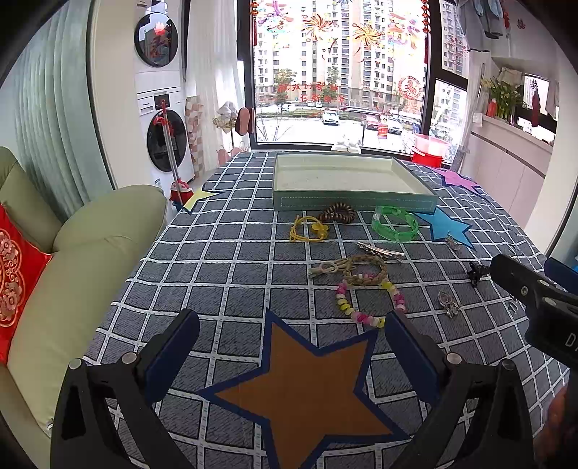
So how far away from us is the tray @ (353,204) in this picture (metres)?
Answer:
0.333 m
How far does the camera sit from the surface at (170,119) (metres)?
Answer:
1.316 m
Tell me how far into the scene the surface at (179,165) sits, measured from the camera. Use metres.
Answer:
1.572 m
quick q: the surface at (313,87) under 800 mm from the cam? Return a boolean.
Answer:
False
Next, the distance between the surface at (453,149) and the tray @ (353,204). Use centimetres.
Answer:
232.9 cm
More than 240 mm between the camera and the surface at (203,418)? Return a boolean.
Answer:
False
